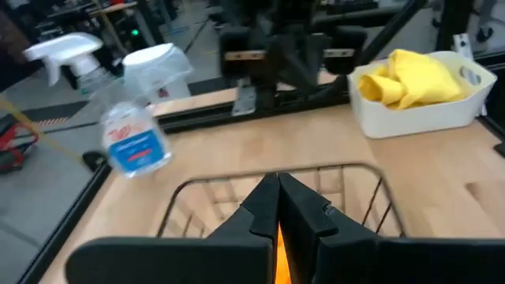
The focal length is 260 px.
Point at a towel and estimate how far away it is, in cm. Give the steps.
Position in the image: (413, 83)
Edges: (358, 86), (448, 71)
Apparent size = sqrt((448 - 358)^2 + (86 - 71)^2) = 91 px
Actual size: about 14.7 cm
Depth = focal length * actual size / apparent size = 260 * 14.7 / 91 = 42.0 cm
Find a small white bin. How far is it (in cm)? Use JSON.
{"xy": [384, 122], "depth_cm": 42.7}
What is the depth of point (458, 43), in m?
0.47
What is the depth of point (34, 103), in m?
4.25
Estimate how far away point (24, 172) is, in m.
2.59
